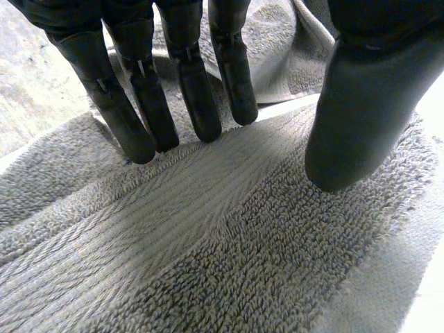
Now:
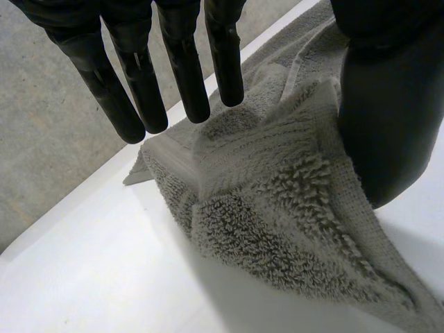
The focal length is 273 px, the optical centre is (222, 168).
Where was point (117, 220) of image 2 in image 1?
out of view
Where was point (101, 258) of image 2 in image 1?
out of view
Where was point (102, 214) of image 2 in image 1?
out of view
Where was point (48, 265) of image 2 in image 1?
out of view
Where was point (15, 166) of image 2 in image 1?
out of view
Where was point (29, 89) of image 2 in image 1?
out of view
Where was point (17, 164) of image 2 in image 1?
out of view
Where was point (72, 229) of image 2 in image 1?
out of view
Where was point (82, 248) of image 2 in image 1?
out of view
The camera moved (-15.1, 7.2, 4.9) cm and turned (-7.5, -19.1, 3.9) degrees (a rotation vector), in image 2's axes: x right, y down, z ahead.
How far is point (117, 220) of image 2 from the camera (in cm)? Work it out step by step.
Match in image 1: out of view, so can't triangulate
Depth by eye ~ 31.2 cm
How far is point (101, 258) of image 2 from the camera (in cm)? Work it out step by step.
Match in image 1: out of view, so can't triangulate
Depth by eye ~ 26.6 cm
